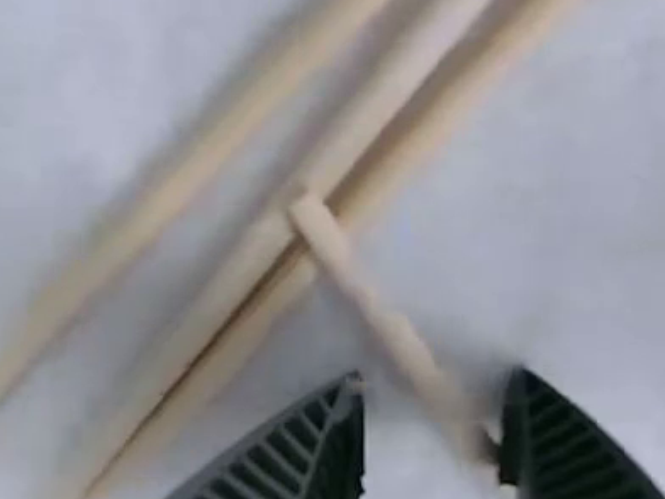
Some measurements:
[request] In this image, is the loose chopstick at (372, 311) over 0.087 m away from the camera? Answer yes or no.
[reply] Yes
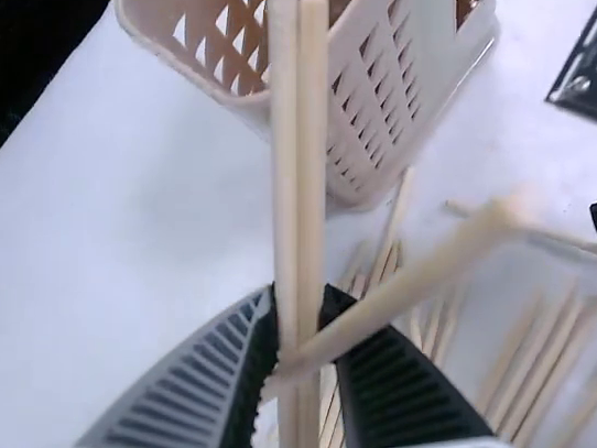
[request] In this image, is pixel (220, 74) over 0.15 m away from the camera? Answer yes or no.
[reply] Yes
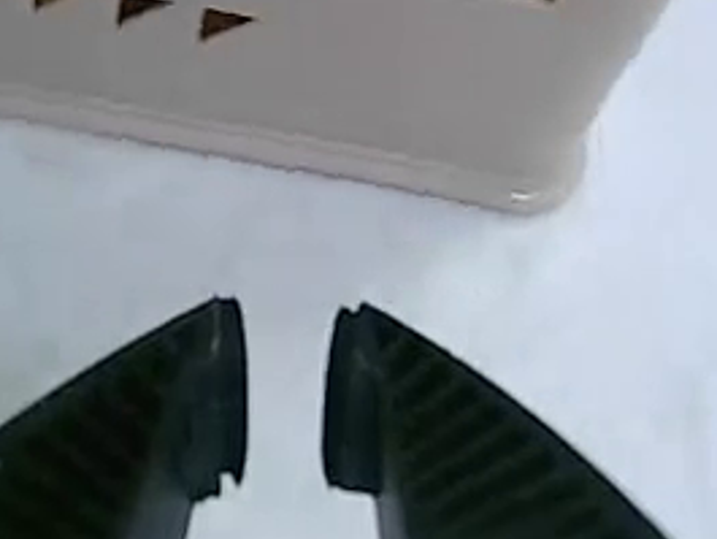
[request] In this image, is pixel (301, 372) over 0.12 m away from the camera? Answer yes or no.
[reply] Yes
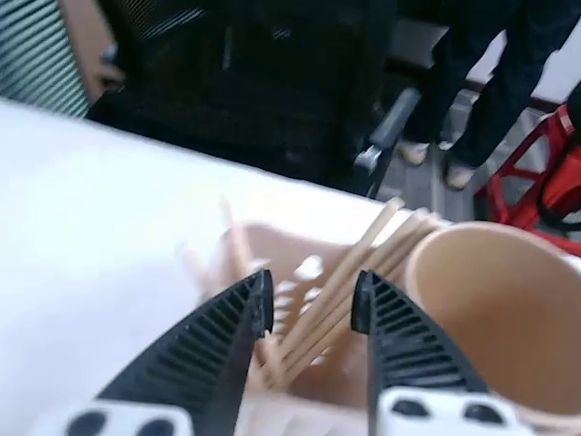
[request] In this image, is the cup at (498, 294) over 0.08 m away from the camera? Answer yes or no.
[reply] Yes
